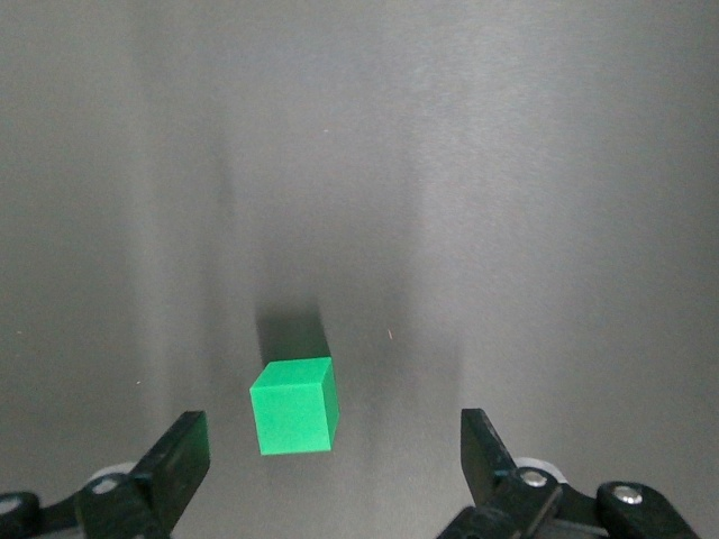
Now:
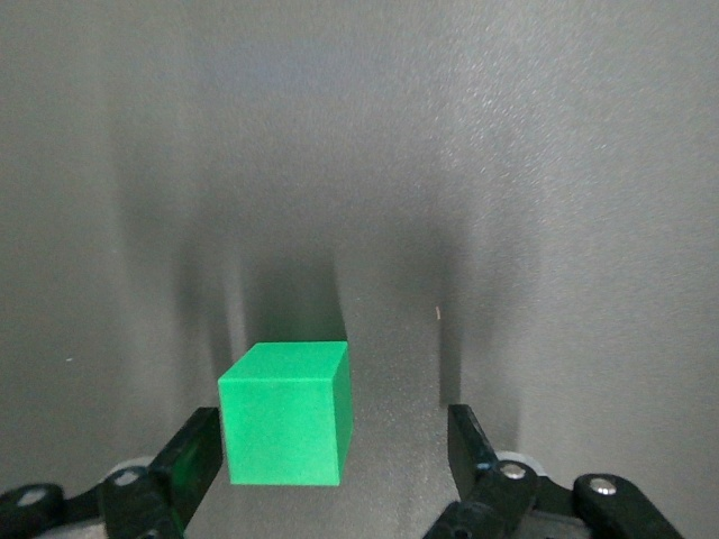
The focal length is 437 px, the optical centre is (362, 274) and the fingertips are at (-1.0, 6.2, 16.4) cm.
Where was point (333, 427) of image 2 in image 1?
[324, 415]
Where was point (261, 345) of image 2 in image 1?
[273, 363]
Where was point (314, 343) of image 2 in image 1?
[308, 359]
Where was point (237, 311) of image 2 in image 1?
[255, 341]
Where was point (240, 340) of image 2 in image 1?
[258, 361]
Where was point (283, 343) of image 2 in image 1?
[288, 360]
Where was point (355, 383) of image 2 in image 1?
[338, 385]
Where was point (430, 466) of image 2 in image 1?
[394, 437]
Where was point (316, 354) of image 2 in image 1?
[310, 367]
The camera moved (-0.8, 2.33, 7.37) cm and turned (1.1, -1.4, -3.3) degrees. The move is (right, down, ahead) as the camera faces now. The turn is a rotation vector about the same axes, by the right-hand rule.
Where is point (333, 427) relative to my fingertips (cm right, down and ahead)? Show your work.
Same point in image 1: (324, 415)
Lens distortion: small
Without the rotation = (324, 415) rotated by (-1.1, 1.4, 3.3) degrees = (326, 422)
Parallax in x = 326 - 333 = -7 px, too small to triangulate
Depth ≈ 13.0 cm
Right of the camera = (x - centre x) * depth / focal length = (333 - 362) * 13.0 / 437 = -0.9 cm
Down from the camera = (y - centre y) * depth / focal length = (427 - 274) * 13.0 / 437 = 4.6 cm
From the fingertips = (right, down, depth) - fingertips = (-0.9, 4.6, 13.0) - (-1.0, 6.2, 16.4) = (0.1, -1.6, -3.4) cm
Would closing now pinch that exact spot? no
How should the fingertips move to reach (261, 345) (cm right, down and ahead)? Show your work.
Same point in image 1: (273, 363)
Lens distortion: small
Without the rotation = (273, 363) rotated by (-1.1, 1.4, 3.3) degrees = (279, 366)
Parallax in y = 366 - 345 = 21 px
Pixels from centre = 366 - 274 = 92 px
Depth = (focal length * move down - pixels from centre * move ahead) / parallax = (437 * 2.33 - 92 * 7.37) / 21 = (1018.21 - 678.04) / 21 = 340.17 / 21 = 16.2 cm
Right of the camera = (x - centre x) * depth / focal length = (261 - 362) * 16.2 / 437 = -3.7 cm
Down from the camera = (y - centre y) * depth / focal length = (345 - 274) * 16.2 / 437 = 2.6 cm
From the fingertips = (right, down, depth) - fingertips = (-3.7, 2.6, 16.2) - (-1.0, 6.2, 16.4) = (-2.7, -3.6, -0.2) cm
Would closing now pinch that exact spot? no
